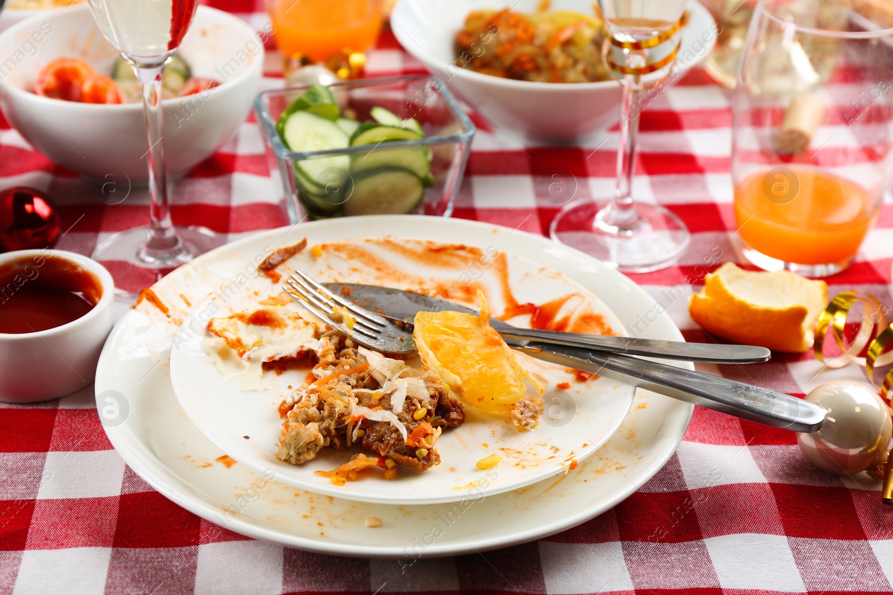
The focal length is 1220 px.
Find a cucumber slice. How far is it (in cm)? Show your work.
Location: (317, 140)
Edge pixels: (294, 111), (339, 184)
Apparent span = √((339 - 294)² + (184 - 111)²) = 86 px
True span ≈ 4.3 cm
Distance = focal length × true span / apparent span = 1220 × 4.3 / 86 = 61.0 cm
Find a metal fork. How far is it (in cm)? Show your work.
Location: (582, 361)
Edge pixels: (288, 289), (824, 419)
Apparent span = √((824 - 288)² + (419 - 289)²) = 552 px
True span ≈ 21.6 cm
Distance = focal length × true span / apparent span = 1220 × 21.6 / 552 = 47.7 cm
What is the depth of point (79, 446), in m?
0.49
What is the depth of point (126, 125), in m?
0.61
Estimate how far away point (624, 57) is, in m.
0.59
